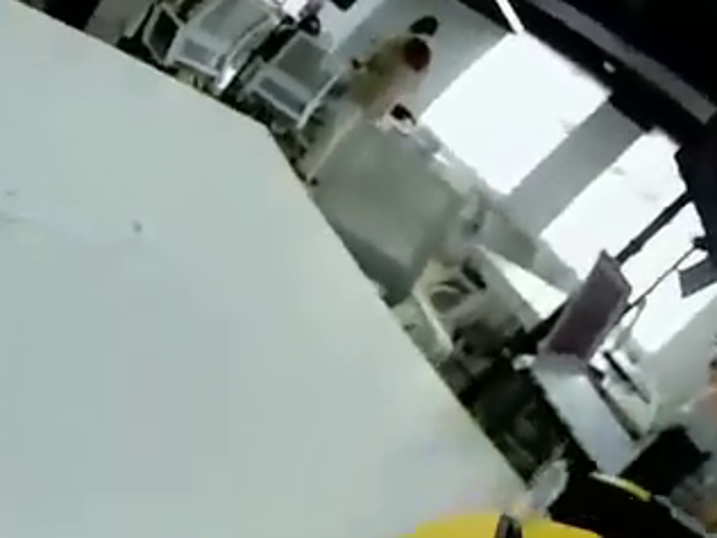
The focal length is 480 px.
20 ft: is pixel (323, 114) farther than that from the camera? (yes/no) no
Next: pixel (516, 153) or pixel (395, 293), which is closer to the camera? pixel (395, 293)
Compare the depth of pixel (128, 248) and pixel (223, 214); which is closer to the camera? pixel (128, 248)
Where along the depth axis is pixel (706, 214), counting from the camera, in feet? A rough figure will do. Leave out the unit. 2
